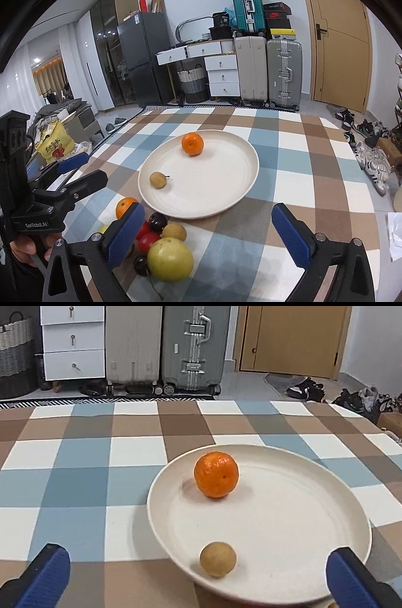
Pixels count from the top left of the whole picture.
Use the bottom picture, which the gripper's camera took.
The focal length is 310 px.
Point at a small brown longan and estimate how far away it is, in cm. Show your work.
Pixel: (217, 559)
Opposite edges: (203, 570), (232, 548)
Apparent size = sqrt((232 - 203)^2 + (570 - 548)^2) = 36 px
Physical size: about 3.2 cm
Distance from the camera = focal length * physical size / apparent size = 310 * 3.2 / 36 = 27.6 cm
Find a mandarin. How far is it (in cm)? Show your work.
Pixel: (216, 474)
Opposite edges: (206, 452), (227, 495)
Apparent size = sqrt((227 - 206)^2 + (495 - 452)^2) = 48 px
Physical size: about 5.4 cm
Distance from the camera = focal length * physical size / apparent size = 310 * 5.4 / 48 = 34.9 cm
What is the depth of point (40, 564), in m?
0.086
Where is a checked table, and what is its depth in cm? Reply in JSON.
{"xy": [15, 494], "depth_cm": 33.7}
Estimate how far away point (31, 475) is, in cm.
37.0
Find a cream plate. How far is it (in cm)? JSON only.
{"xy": [306, 545], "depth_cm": 30.7}
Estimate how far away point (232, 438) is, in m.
0.500
